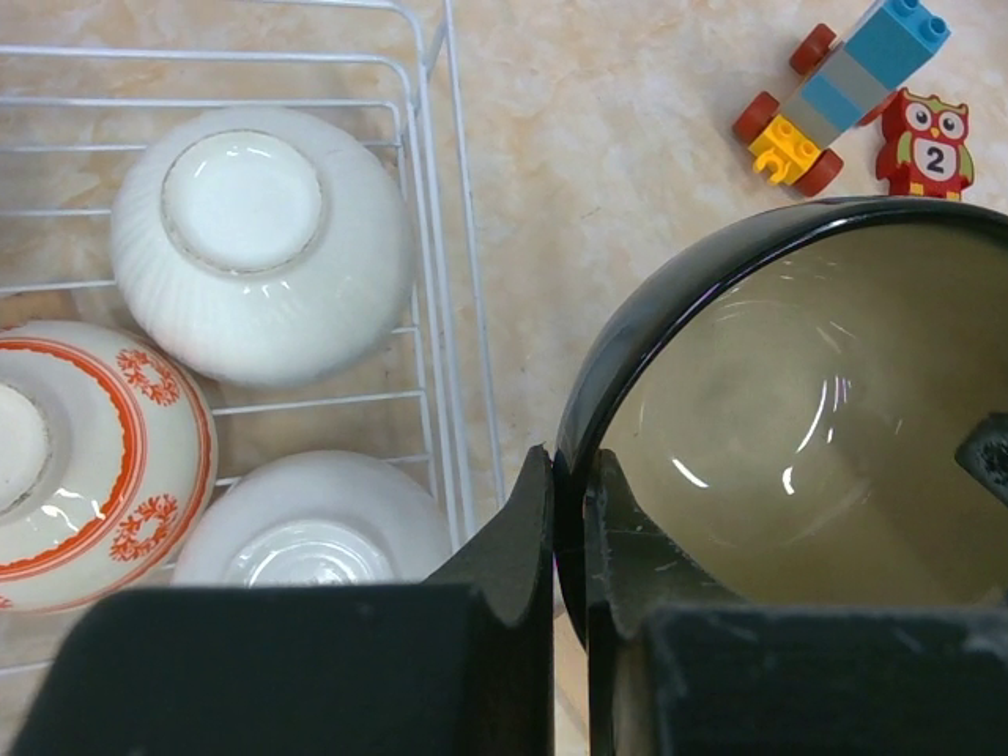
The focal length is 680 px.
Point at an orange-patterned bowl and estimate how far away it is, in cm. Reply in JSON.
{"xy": [40, 441], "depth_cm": 21.5}
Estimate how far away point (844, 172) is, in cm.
40.8
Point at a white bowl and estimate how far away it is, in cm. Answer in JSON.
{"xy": [260, 237], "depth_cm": 23.7}
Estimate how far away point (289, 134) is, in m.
0.254
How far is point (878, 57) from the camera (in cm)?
30.7
